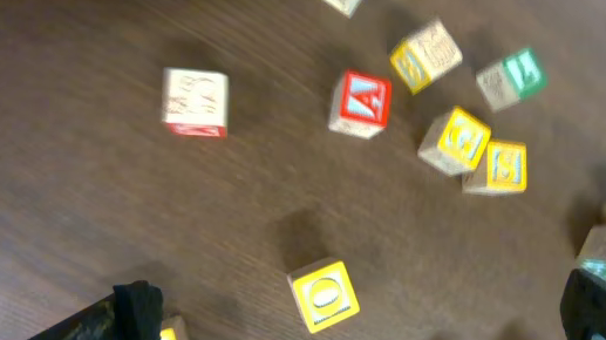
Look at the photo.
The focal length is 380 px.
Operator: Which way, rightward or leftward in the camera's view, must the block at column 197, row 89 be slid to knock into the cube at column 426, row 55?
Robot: rightward
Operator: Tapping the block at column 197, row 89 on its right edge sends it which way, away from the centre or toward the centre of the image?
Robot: away from the centre
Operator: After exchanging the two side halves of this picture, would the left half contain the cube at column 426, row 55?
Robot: yes
